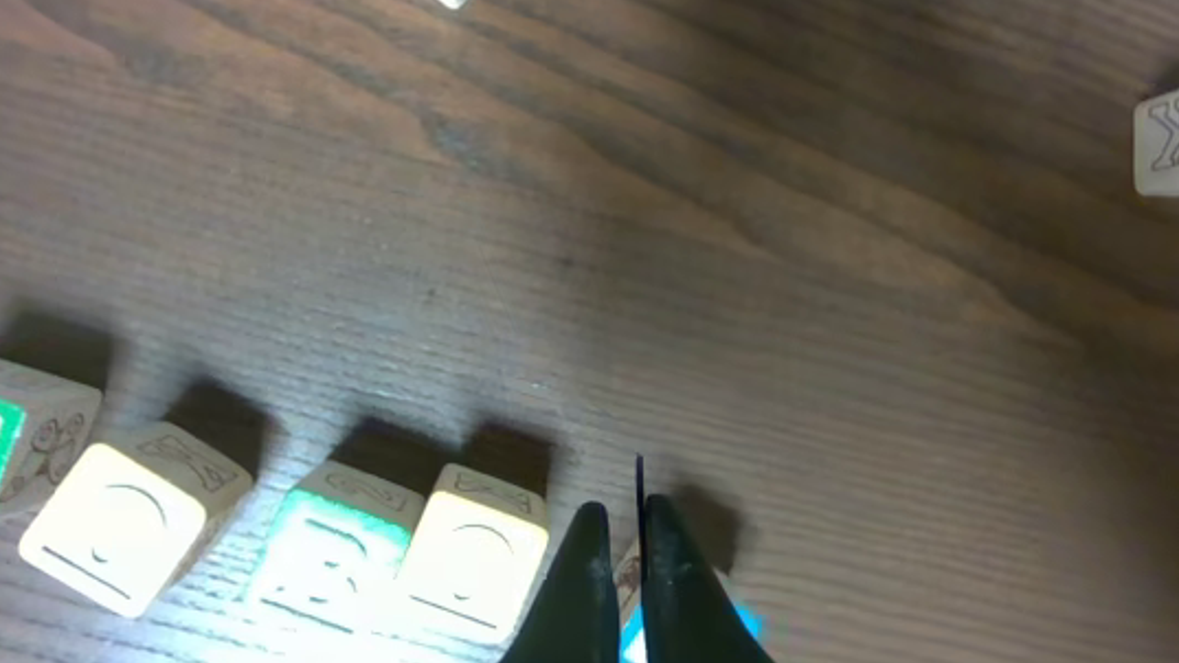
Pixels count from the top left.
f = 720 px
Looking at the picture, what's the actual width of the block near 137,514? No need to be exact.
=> About 3 cm.
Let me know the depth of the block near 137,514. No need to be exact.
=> About 16 cm.
